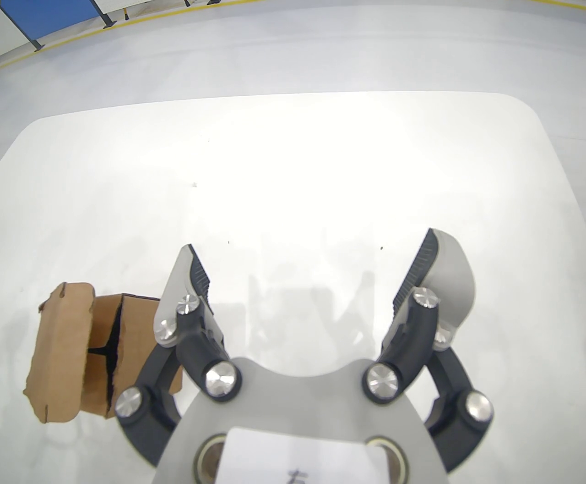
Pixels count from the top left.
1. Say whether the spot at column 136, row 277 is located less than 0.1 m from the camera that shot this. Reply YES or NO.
NO
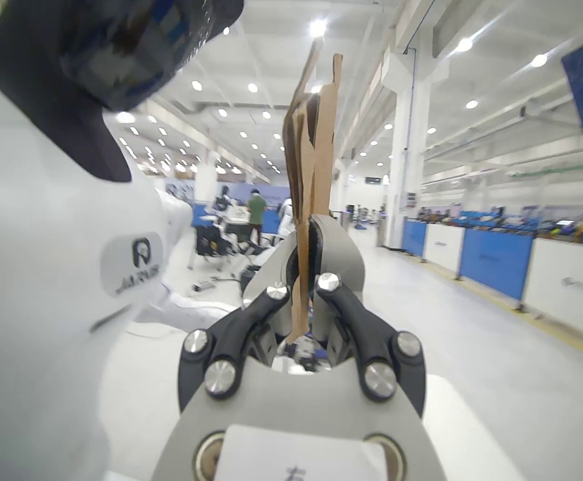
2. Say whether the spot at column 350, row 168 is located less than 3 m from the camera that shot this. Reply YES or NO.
NO
